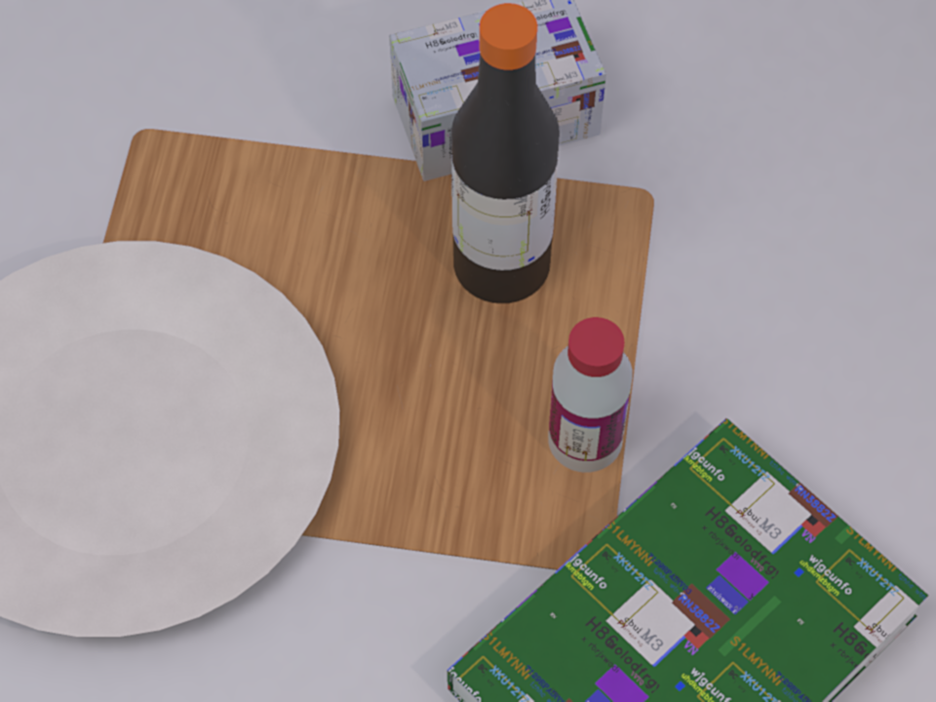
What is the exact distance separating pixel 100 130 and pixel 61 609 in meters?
0.335

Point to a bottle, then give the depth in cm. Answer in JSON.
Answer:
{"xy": [504, 166], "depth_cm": 106.9}

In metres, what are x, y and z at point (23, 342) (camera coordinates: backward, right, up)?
(-1.171, -0.265, 0.005)

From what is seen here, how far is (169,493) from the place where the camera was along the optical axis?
3.702 feet

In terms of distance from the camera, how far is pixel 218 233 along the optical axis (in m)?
1.219

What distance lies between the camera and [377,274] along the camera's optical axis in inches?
47.41

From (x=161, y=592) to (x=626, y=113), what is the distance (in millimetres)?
433

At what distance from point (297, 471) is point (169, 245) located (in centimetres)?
17.2

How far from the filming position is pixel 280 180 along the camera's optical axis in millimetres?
1238

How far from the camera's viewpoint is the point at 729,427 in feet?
3.672

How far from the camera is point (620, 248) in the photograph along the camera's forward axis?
121.3 centimetres

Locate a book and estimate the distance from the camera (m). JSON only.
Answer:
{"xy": [702, 598], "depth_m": 1.069}

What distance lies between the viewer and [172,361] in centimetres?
117.0

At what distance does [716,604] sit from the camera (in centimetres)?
106.7

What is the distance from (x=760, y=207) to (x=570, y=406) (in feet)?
0.768

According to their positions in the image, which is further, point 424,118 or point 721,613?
point 424,118

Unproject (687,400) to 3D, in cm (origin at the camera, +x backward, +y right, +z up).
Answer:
(-116.4, 13.0, -2.9)

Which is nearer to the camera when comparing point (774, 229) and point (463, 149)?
point (463, 149)

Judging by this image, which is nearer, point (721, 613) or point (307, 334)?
point (721, 613)
